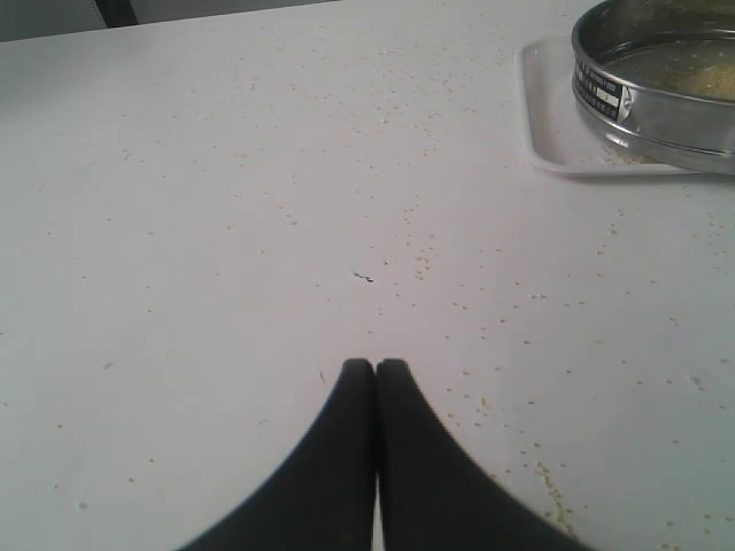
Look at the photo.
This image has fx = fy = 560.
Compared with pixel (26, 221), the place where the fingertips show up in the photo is lower.
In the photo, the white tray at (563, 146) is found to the right of the gripper.
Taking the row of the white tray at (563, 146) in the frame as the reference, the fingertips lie below it.
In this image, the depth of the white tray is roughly 40.2 cm.
